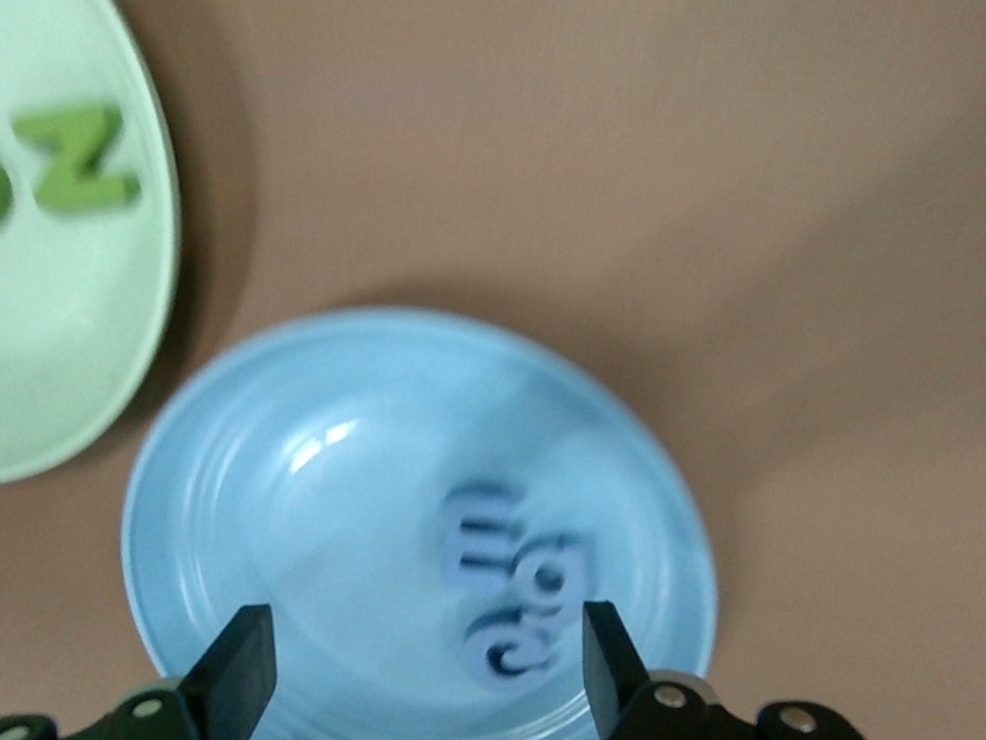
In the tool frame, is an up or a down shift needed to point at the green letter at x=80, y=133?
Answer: Shift up.
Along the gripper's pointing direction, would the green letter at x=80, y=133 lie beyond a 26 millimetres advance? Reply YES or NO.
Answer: YES
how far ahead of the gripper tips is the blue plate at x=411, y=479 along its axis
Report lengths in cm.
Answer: 5.1 centimetres.
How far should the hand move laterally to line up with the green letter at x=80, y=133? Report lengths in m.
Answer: Estimate: 0.109 metres to the left.
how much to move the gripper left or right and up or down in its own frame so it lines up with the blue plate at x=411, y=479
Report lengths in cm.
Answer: You'd move 0.9 centimetres to the left and 2.5 centimetres up.
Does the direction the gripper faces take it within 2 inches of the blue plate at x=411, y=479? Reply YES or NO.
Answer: YES
